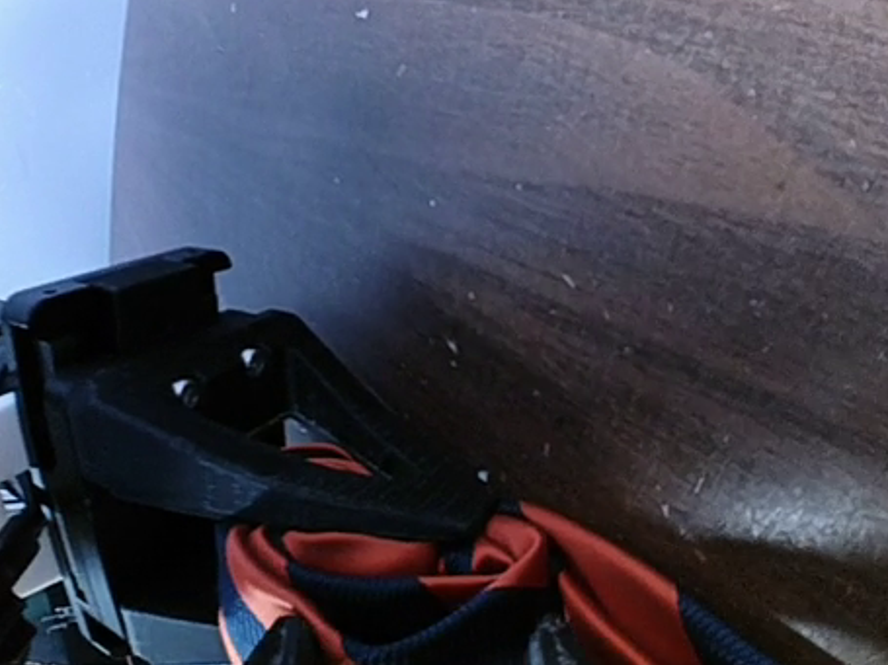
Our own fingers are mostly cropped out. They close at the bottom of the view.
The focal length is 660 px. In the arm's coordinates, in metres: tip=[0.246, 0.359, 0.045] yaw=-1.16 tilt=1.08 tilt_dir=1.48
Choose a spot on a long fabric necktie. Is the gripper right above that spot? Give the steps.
Long fabric necktie: at (422, 625)
Spot straight below the gripper: (418, 644)
Error right in the image: about -0.004 m
Error up in the image: about 0.001 m
Image right, in the arm's axes = (cos(yaw), sin(yaw)) = (cos(-1.16), sin(-1.16)) = (0.399, -0.917)
Image up, in the arm's axes = (-sin(yaw), cos(yaw)) = (0.917, 0.399)
Move = error right * image right + error up * image up = -0.004 * (0.399, -0.917) + 0.001 * (0.917, 0.399) = (-0.001, 0.004) m
New position = tip + move = (0.246, 0.359) + (-0.001, 0.004) = (0.245, 0.363) m
Length of the move = sqrt((-0.001)^2 + 0.004^2) = 0.004 m
Lined up (within 0.02 m)? 0.004 < 0.02, so yes
